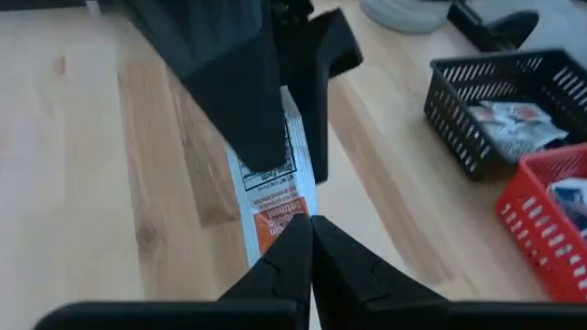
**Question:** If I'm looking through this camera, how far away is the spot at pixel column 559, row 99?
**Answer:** The spot at pixel column 559, row 99 sits about 35.4 cm away.

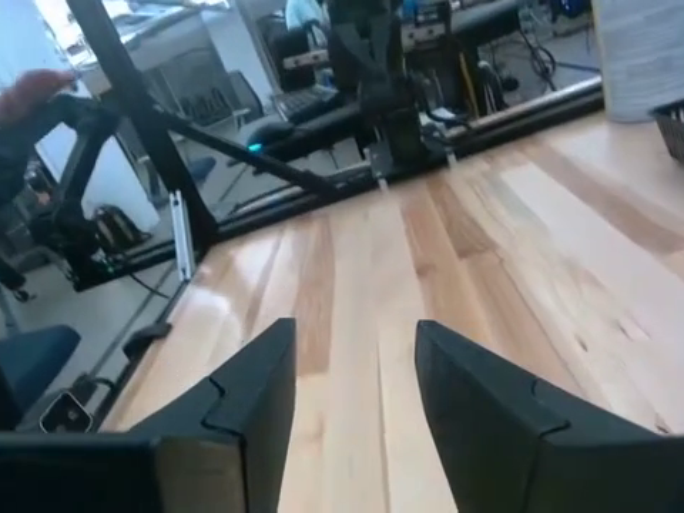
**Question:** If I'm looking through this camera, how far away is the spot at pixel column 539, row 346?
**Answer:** The spot at pixel column 539, row 346 sits about 32.3 cm away.

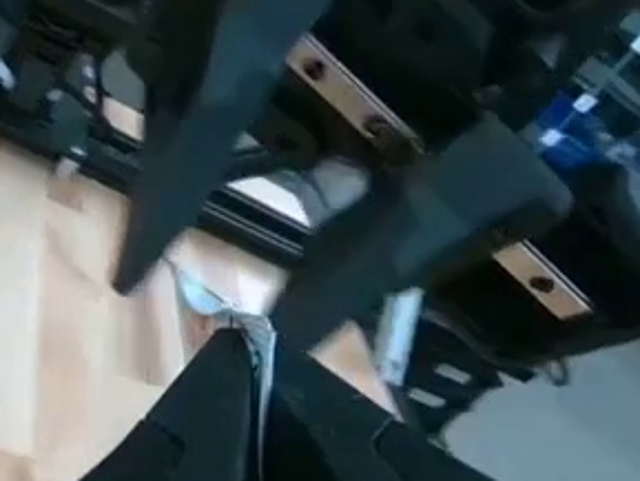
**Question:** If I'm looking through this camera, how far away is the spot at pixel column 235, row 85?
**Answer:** The spot at pixel column 235, row 85 sits about 14.2 cm away.

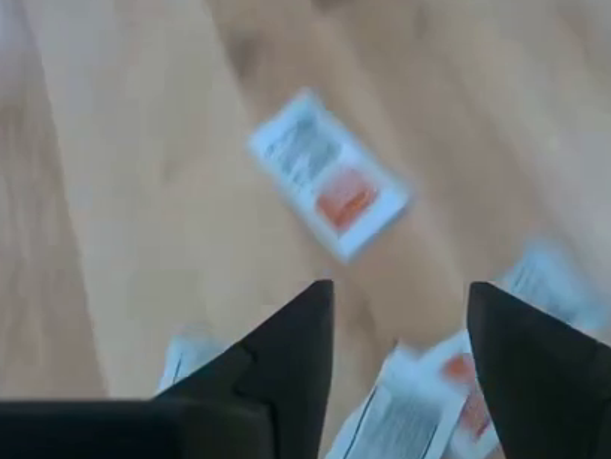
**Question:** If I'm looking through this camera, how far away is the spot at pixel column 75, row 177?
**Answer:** The spot at pixel column 75, row 177 sits about 22.1 cm away.

